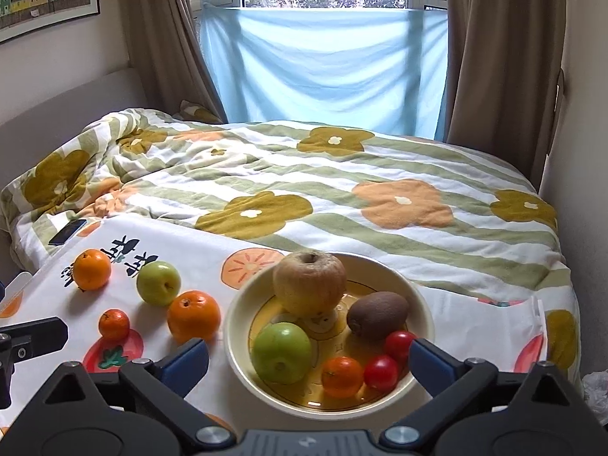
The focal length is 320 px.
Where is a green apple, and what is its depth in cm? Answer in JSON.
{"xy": [281, 351], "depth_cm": 25.3}
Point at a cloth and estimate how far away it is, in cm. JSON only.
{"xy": [370, 69], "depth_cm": 130.4}
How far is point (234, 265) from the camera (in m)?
0.410
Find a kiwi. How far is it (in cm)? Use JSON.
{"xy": [377, 314], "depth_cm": 29.0}
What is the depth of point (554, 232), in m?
0.692
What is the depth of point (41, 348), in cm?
12.4
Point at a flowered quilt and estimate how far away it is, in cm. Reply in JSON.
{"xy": [451, 217], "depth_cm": 78.6}
